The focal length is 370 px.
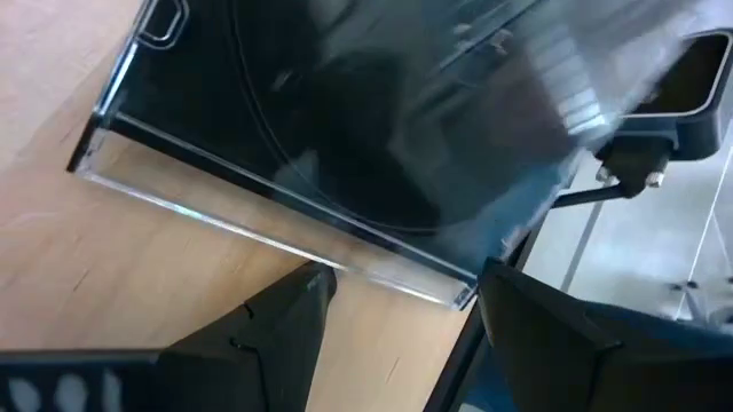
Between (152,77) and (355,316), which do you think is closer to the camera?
(152,77)

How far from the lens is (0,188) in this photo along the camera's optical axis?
0.062 metres

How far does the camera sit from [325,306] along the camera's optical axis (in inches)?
4.03

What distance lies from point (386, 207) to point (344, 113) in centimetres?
2.9

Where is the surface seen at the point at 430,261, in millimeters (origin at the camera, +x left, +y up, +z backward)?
(-19, -17, -120)

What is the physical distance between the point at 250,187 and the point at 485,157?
0.071m

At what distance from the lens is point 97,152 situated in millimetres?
69

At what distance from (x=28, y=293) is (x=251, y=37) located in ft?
0.214

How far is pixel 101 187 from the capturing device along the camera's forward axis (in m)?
0.070

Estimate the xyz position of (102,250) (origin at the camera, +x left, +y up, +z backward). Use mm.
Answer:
(51, -8, -70)

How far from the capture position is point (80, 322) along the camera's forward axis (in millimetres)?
68

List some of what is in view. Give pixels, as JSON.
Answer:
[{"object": "dark grey jewel case", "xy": [345, 137]}]

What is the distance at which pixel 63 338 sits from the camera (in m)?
0.067

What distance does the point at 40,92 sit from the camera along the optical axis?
6.1cm

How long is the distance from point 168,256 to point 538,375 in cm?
8.1

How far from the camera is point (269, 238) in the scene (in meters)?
0.092

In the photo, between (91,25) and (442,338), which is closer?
(91,25)

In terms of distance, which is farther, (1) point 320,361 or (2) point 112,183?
(1) point 320,361
